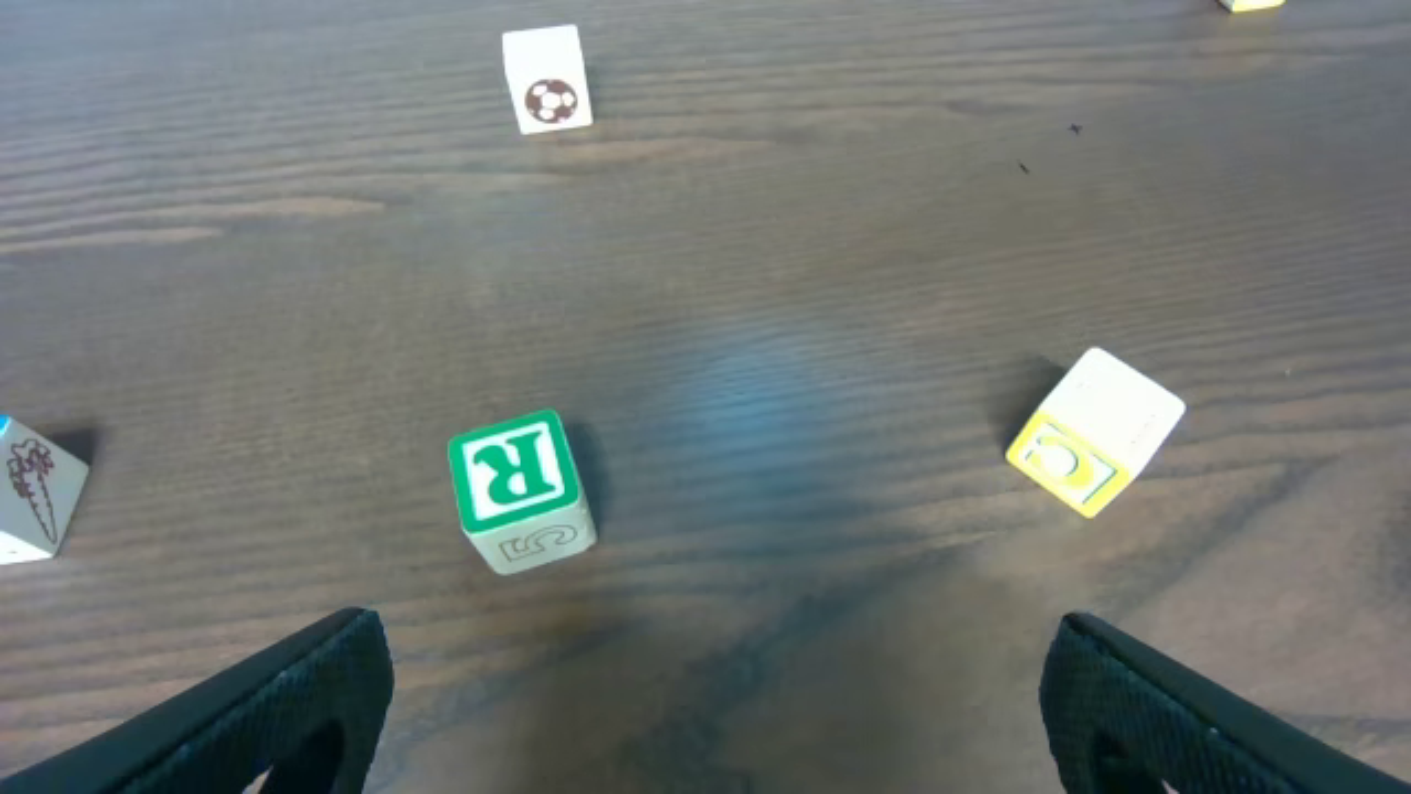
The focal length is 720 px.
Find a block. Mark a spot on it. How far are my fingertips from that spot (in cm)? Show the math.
Where the fingertips would meet: pixel (704, 651), depth ≈ 9.5 cm
Block: pixel (1105, 420), depth ≈ 19.0 cm
Forward = object depth - fingertip depth = 19.0 - 9.5 = 9.5 cm
Right of the fingertips ≈ 10.6 cm
Down from the fingertips ≈ -2.8 cm
Distance = sqrt(forward^2 + right^2 + down^2) = sqrt(9.5^2 + 10.6^2 + (-2.8)^2) = 14.5 cm
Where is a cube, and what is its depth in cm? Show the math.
Pixel: (47, 475)
Edge pixels: (44, 440), (44, 559)
Apparent size = 559 - 440 = 119 px
Actual size ≈ 3.4 cm
Depth = focal length * actual size / apparent size = 720 * 3.4 / 119 = 20.6 cm
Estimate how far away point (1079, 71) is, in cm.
32.8
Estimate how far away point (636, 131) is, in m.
0.305
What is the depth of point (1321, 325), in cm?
24.6
